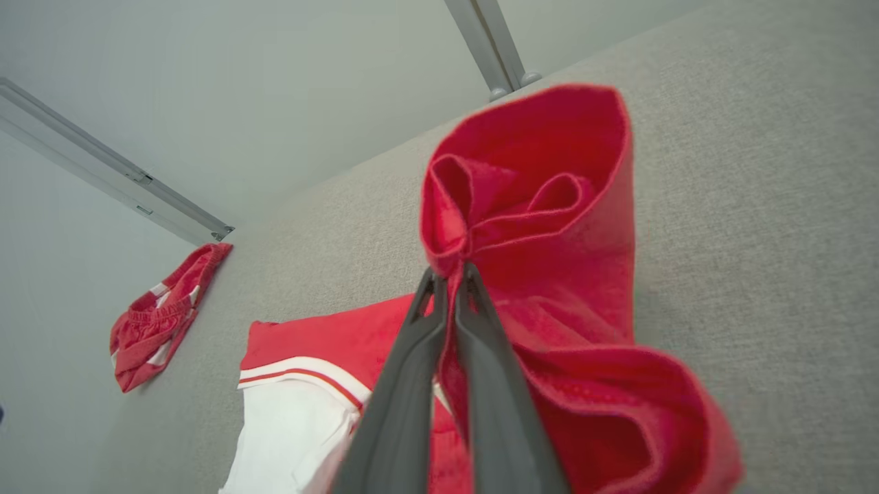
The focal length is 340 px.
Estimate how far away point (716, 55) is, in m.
0.252
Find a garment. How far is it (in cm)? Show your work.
Position in the image: (151, 326)
Edges: (118, 382), (197, 248)
Size in the image = √((197 − 118)² + (382 − 248)²) = 156 px
Actual size ≈ 21.8 cm
Depth = focal length × actual size / size in the image = 340 × 21.8 / 156 = 47.5 cm
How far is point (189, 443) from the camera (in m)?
0.335
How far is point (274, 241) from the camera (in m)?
0.477
